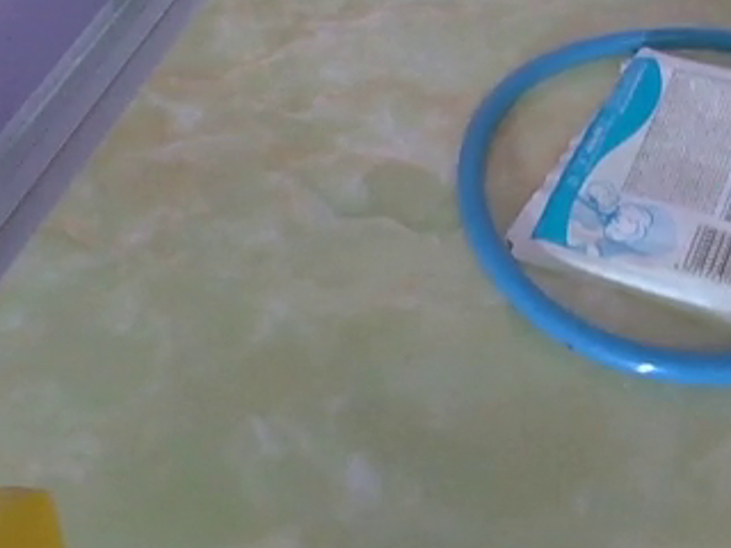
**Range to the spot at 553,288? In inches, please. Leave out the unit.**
10.4

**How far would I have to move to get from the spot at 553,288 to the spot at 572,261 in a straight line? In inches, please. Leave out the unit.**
0.4

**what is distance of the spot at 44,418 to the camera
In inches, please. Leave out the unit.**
10.5

